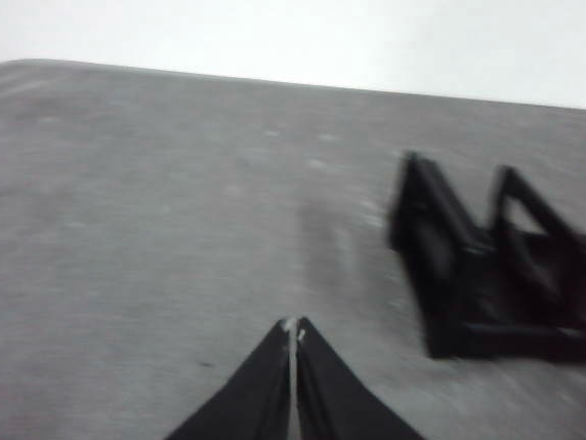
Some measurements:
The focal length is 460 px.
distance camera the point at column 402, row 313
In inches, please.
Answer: 12.0 in
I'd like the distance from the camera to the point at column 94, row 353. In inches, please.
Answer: 10.0 in
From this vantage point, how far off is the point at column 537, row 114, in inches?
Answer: 27.3 in
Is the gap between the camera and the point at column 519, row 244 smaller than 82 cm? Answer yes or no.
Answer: Yes
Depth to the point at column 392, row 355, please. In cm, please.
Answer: 27.3 cm
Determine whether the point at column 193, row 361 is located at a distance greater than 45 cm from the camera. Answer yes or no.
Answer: No
